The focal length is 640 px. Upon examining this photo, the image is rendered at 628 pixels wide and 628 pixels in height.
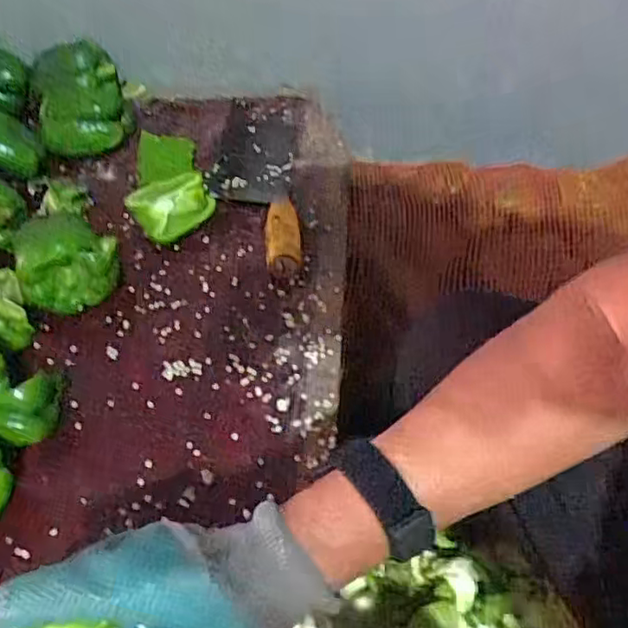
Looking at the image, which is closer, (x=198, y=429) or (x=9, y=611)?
(x=9, y=611)

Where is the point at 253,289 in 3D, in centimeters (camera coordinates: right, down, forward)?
(-5.3, -2.1, 55.9)

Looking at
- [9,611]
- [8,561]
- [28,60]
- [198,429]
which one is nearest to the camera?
[9,611]

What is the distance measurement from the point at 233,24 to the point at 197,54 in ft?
0.416

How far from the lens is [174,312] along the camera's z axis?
1.795 ft

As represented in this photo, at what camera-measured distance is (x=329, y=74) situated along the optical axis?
0.756m

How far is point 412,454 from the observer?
0.302 m

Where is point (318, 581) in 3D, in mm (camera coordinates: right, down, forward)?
(2, 119, 284)

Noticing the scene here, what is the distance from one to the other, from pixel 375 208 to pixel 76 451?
41.4 centimetres

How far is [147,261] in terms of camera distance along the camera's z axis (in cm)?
59.0

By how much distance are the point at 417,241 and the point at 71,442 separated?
45.8 cm

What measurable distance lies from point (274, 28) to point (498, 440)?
21.75 inches

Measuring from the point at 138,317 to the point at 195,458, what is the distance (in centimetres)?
15.3

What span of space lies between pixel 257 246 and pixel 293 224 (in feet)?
0.137

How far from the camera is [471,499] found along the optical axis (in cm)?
30.8

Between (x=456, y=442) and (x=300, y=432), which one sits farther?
(x=300, y=432)

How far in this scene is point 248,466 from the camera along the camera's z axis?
454 millimetres

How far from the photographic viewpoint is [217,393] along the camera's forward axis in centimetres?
49.3

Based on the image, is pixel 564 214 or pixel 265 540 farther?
pixel 564 214

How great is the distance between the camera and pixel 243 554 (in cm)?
27.7

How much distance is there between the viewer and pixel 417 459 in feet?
0.990

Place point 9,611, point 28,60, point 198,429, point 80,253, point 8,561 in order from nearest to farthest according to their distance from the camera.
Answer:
1. point 9,611
2. point 8,561
3. point 198,429
4. point 80,253
5. point 28,60

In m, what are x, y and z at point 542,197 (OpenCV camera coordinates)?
(0.253, -0.129, 0.712)
